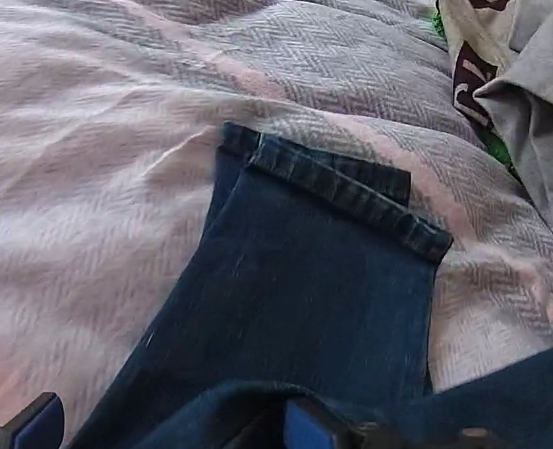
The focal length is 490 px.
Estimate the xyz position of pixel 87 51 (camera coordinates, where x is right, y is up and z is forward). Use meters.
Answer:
(-0.118, 0.117, 0.294)

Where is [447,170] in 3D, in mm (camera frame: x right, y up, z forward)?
(129, 43, 354)

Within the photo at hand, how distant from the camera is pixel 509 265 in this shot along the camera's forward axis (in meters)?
0.31

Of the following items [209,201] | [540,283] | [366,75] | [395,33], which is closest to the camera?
[209,201]

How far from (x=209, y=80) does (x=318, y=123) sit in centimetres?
7.6

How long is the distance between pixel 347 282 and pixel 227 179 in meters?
0.09

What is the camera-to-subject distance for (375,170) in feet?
1.02

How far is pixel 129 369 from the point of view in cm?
17.8

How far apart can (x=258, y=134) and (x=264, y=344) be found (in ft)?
0.42

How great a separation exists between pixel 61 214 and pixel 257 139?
0.12 meters

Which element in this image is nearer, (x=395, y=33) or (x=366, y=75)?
(x=366, y=75)

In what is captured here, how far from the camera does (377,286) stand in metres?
0.25

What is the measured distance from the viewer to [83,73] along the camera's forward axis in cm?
28.0

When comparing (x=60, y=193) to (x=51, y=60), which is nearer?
(x=60, y=193)

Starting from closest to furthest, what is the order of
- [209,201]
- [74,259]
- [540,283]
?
1. [74,259]
2. [209,201]
3. [540,283]

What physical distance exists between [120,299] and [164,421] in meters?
0.07

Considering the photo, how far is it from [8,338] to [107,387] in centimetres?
5.0

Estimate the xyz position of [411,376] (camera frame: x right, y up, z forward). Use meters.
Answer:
(0.066, -0.069, 0.220)

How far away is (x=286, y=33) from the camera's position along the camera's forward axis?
37.5 cm

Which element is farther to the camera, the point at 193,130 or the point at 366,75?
the point at 366,75

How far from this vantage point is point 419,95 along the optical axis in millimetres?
400

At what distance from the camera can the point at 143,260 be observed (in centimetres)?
23.0

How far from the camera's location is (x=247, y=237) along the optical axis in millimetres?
236
